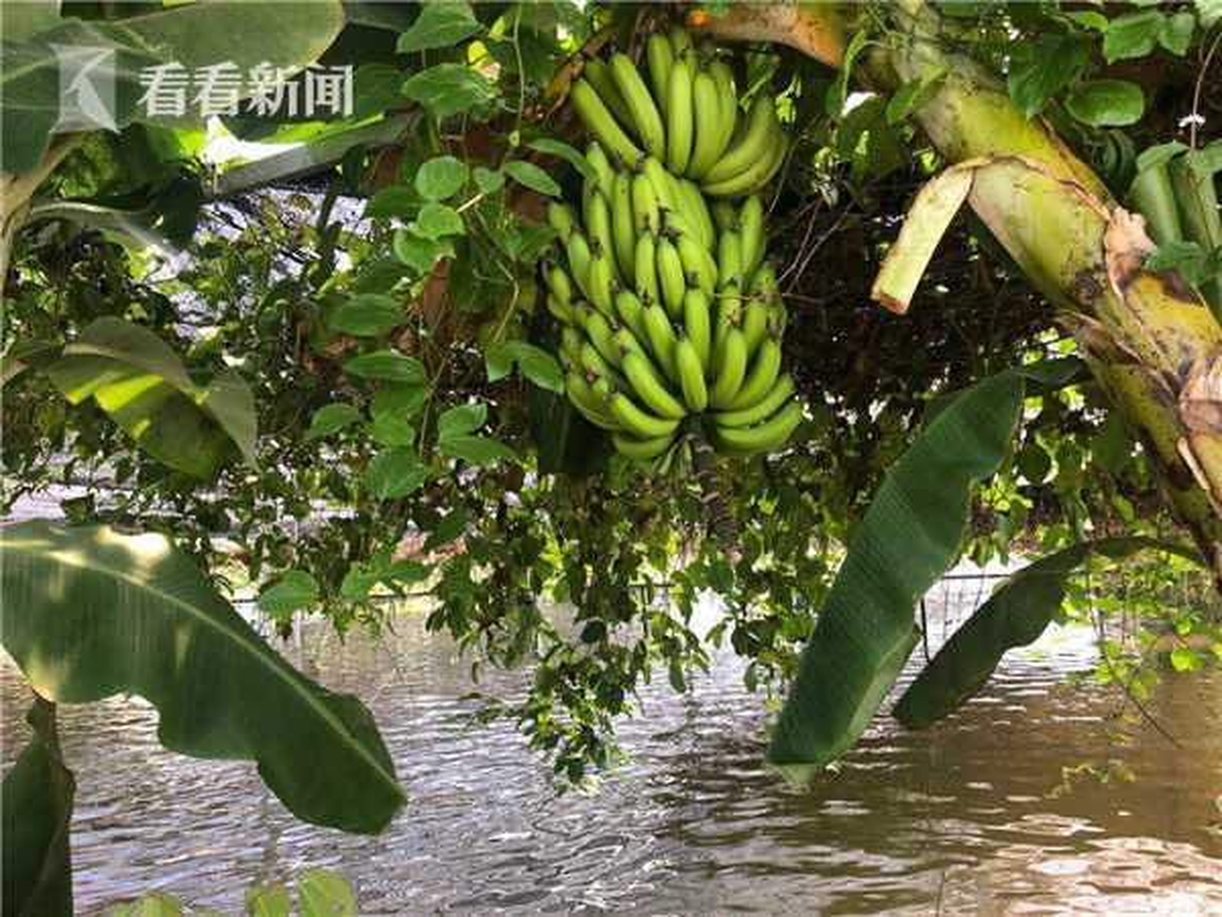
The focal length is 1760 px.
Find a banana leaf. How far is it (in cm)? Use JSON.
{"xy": [899, 569], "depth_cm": 260.4}
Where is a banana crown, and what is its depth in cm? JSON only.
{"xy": [671, 261], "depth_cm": 265.5}
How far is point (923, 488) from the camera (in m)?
2.662
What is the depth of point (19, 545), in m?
2.651
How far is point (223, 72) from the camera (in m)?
2.649
